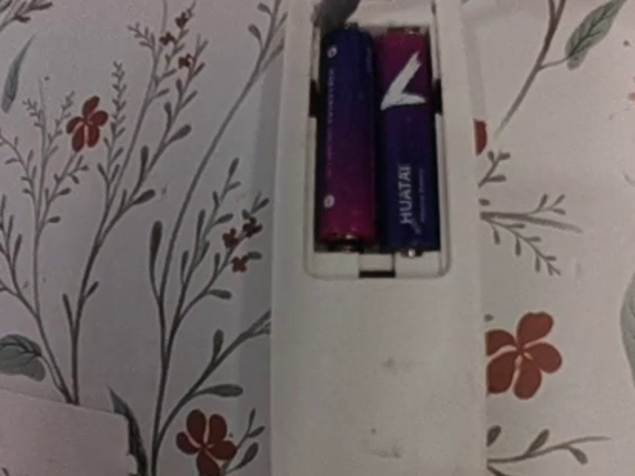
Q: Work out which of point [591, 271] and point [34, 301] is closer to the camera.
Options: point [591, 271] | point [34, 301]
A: point [591, 271]
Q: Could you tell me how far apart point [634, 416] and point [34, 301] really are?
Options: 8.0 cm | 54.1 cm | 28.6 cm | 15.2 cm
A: 15.2 cm
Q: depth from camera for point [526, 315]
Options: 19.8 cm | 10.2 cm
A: 10.2 cm
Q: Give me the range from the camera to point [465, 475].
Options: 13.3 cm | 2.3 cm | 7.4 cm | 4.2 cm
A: 7.4 cm
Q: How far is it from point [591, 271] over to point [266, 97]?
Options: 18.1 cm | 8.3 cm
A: 8.3 cm
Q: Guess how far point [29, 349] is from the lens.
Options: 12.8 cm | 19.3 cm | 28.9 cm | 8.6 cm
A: 12.8 cm
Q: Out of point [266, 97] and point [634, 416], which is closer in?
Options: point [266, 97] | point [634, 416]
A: point [634, 416]
